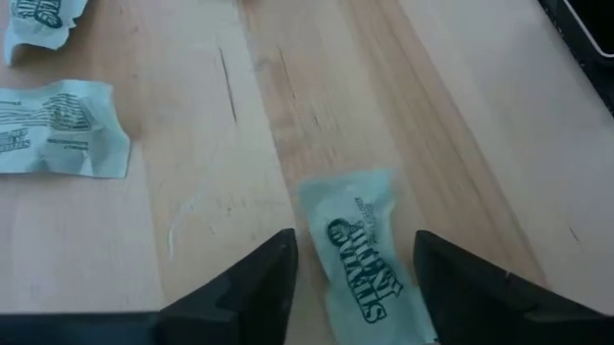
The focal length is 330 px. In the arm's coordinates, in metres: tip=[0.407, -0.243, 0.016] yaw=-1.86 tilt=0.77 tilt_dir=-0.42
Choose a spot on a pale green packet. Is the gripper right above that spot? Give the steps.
Pale green packet: pixel (380, 325)
Where the gripper would land: (356, 244)
Offset right in the picture ≈ 0.006 m
Offset up in the picture ≈ -0.025 m
Picture right, in the arm's axes = (cos(yaw), sin(yaw)) = (cos(-1.86), sin(-1.86)) = (-0.285, -0.958)
Picture up, in the arm's axes = (-sin(yaw), cos(yaw)) = (0.958, -0.285)
Move = offset right × picture right + offset up × picture up = 0.006 × (-0.285, -0.958) + (-0.025) × (0.958, -0.285) = (-0.026, 0.001) m
Goal = tip + move = (0.407, -0.243) + (-0.026, 0.001) = (0.381, -0.242) m
Distance to move = √((-0.026)² + 0.001²) = 0.026 m
Lined up (within 0.02 m)? 0.026 ≥ 0.02, so no
